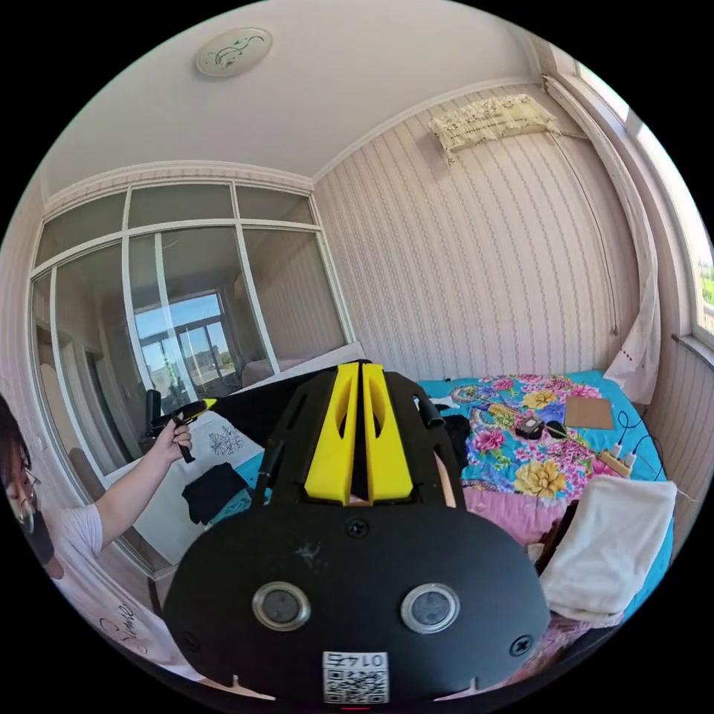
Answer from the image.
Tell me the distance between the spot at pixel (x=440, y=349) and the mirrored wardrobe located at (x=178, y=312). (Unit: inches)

approx 81.3 in

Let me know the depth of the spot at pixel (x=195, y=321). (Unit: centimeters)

Roughly 121.5 cm from the viewpoint.

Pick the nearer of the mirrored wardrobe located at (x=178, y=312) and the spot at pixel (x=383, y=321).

Should be the mirrored wardrobe located at (x=178, y=312).

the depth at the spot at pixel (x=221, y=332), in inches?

Roughly 53.6 in.

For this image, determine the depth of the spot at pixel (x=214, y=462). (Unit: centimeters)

It's 106.2 cm away.

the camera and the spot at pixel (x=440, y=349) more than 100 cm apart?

Yes

